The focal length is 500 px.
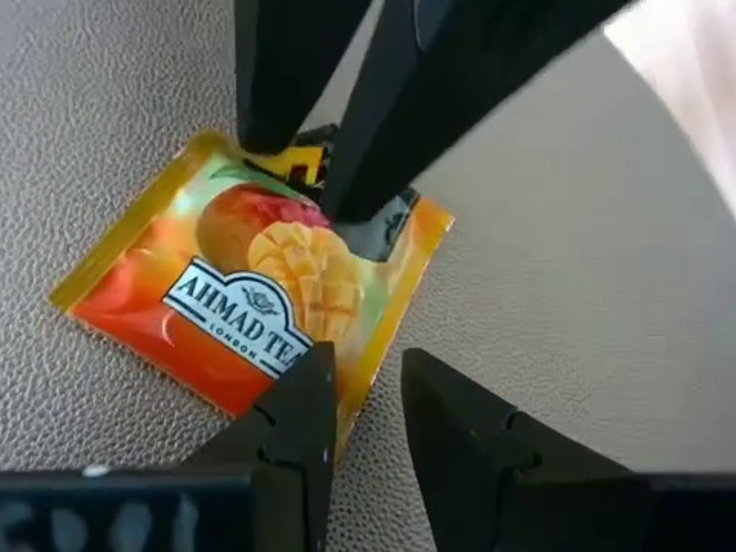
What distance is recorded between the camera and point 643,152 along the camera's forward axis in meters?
0.188

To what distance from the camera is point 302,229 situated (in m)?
0.116

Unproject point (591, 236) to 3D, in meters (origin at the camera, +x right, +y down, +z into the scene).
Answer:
(0.069, -0.012, 0.161)

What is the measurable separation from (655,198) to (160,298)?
0.168 metres

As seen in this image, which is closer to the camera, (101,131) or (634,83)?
(101,131)

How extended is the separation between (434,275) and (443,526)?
0.210ft

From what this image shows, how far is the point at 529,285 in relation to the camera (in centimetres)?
14.3

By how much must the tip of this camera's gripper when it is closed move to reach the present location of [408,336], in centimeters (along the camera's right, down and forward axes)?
(0.9, -0.5, 1.1)

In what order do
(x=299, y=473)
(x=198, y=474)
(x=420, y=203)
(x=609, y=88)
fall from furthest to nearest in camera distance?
(x=609, y=88) → (x=420, y=203) → (x=299, y=473) → (x=198, y=474)

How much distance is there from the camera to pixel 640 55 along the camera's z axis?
21.4 centimetres

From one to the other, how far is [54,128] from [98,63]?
0.068ft

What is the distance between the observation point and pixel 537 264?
14.7 centimetres

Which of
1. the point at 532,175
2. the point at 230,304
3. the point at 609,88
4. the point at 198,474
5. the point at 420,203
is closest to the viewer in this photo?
the point at 198,474

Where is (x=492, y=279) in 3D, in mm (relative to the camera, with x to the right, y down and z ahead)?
(34, 1, 138)

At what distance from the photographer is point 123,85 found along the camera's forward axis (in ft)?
0.369

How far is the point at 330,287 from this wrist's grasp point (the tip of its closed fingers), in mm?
20

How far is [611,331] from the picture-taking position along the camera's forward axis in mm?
150

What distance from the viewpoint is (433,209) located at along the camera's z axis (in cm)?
13.7

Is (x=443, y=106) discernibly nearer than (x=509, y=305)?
Yes

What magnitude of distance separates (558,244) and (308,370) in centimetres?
9.6

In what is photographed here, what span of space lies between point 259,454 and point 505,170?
0.122 m

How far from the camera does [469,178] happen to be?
148 mm

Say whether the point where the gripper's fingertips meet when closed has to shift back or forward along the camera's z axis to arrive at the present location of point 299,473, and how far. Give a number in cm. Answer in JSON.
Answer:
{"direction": "back", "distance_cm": 4.9}

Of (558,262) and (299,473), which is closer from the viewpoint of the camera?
(299,473)

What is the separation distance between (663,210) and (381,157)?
0.454 feet

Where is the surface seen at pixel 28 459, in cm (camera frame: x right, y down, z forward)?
(-5.9, 3.2, 8.1)

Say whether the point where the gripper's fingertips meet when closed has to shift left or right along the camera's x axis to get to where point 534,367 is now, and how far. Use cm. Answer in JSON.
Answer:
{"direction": "right", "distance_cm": 4.3}
